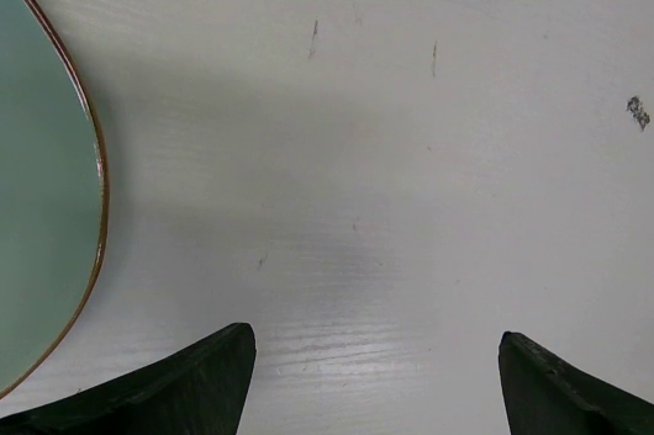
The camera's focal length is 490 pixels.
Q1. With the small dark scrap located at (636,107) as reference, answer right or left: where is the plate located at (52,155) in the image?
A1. left

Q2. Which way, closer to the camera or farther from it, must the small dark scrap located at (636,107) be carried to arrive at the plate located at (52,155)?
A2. closer

